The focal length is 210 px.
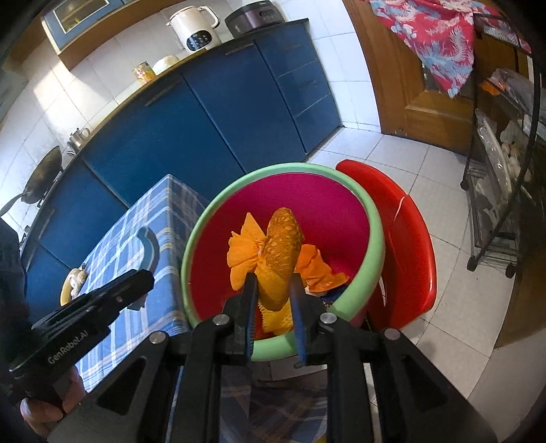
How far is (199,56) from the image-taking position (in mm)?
568

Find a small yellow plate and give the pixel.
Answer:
[66,289]

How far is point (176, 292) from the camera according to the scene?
0.695 ft

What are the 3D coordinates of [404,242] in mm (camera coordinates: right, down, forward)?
(162, 20, 220)

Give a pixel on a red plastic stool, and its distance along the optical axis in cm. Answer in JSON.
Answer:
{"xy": [406, 239], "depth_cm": 21.5}

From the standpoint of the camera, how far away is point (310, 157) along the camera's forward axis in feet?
3.86

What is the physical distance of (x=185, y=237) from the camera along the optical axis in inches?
12.87

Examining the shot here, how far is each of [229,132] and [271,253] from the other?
0.82 metres

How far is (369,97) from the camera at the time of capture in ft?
3.06

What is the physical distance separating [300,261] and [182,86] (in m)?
0.73

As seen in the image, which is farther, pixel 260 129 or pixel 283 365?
pixel 260 129

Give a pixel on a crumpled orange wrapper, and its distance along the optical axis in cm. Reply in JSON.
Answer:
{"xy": [277, 251], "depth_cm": 11.2}

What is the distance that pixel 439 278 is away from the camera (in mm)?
511

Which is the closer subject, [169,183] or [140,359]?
[140,359]

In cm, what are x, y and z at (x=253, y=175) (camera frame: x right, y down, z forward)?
(-2.7, -7.4, 30.0)

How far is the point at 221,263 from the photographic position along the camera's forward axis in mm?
317

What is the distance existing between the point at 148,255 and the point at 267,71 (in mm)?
962

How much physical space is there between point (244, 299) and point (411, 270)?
20.5 centimetres

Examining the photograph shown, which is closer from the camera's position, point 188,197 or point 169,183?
point 169,183

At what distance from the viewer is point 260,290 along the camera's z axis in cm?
11.4

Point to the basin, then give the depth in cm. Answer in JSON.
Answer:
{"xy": [372, 231], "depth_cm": 16.4}
